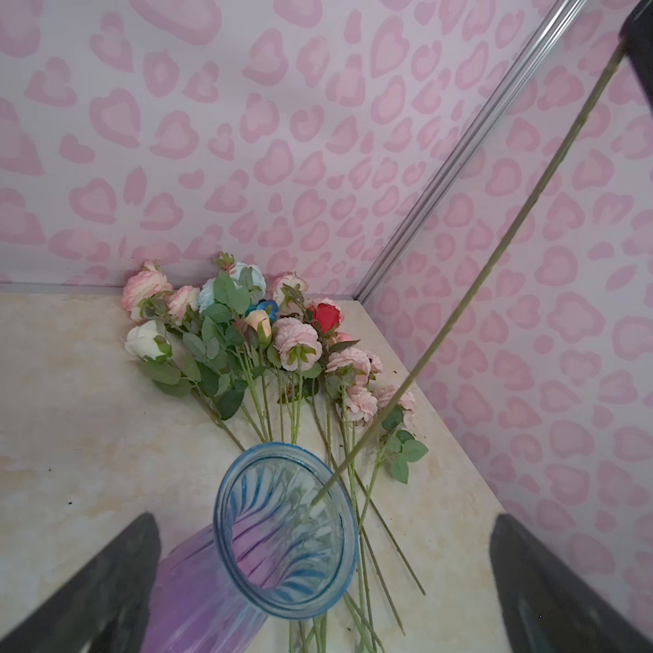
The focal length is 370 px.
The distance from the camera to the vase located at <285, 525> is 0.272 meters.
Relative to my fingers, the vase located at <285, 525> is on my left.
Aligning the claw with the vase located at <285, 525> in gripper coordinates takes 0.024 meters left and 0.158 meters down.
